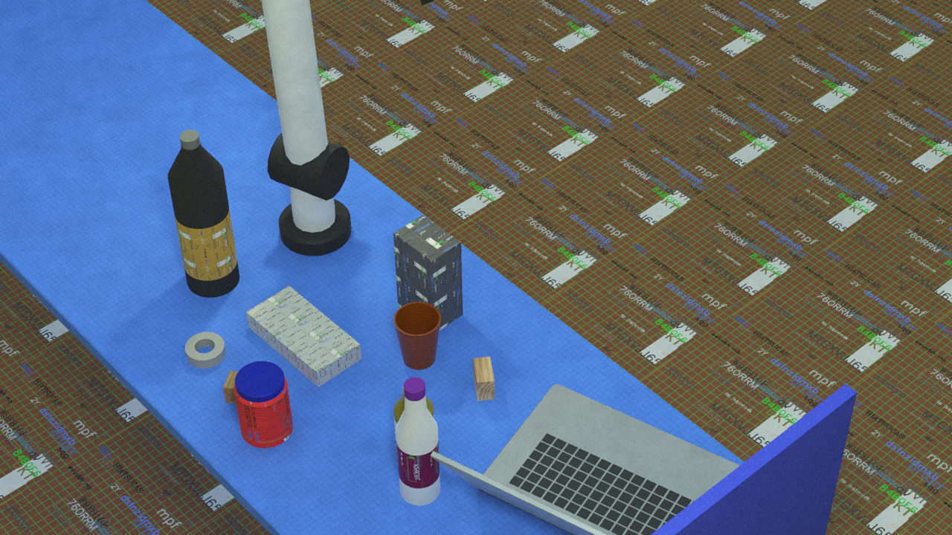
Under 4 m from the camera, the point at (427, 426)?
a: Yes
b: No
a
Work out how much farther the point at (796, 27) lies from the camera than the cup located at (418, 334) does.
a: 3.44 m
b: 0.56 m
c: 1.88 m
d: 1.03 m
c
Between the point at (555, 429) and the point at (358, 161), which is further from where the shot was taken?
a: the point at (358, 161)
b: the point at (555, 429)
a
